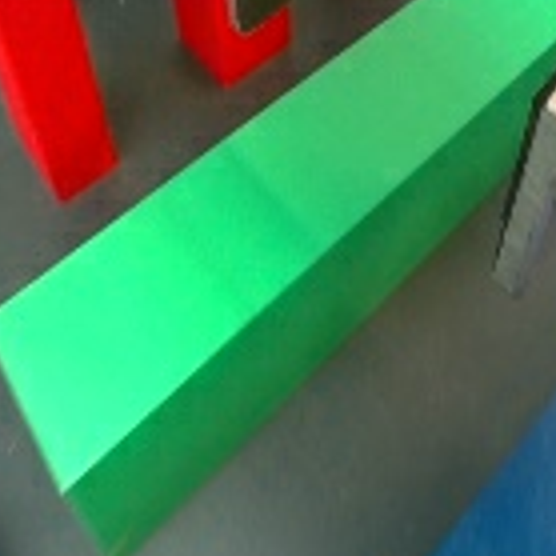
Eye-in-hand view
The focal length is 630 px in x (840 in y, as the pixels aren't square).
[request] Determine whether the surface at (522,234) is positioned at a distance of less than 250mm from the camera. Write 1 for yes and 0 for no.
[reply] 1
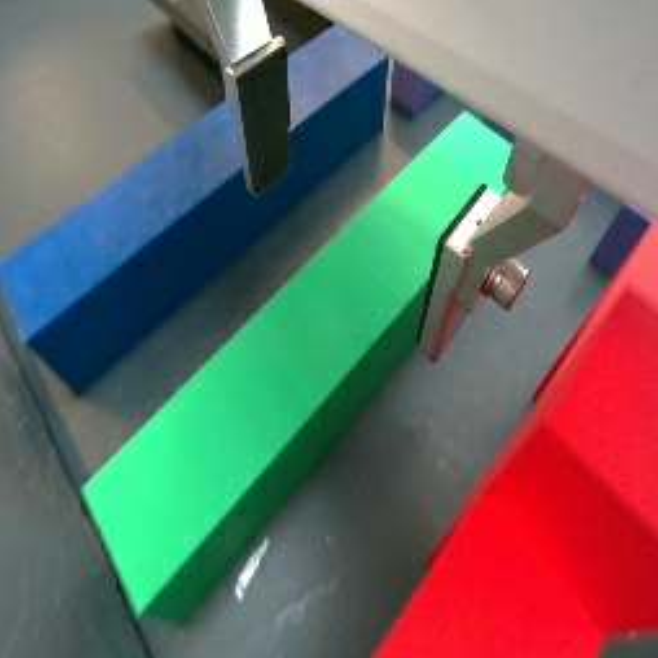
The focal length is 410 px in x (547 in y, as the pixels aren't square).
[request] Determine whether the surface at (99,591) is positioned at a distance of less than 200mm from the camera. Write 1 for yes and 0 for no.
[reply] 1
